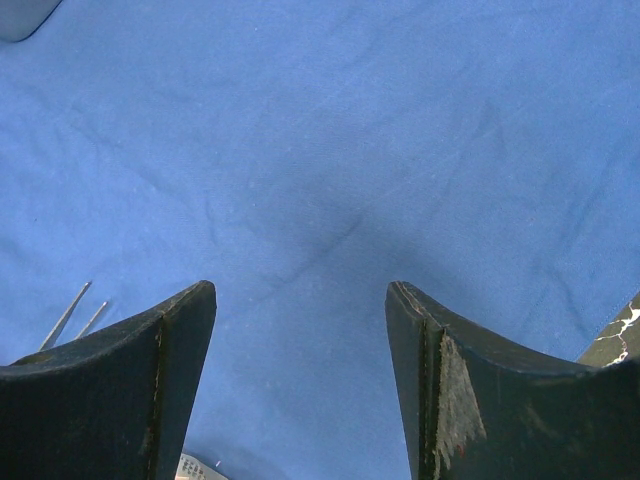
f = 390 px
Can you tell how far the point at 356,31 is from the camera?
~236 mm

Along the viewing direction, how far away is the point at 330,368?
~237 mm

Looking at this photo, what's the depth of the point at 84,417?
~63 mm

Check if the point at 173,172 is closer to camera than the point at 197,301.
No

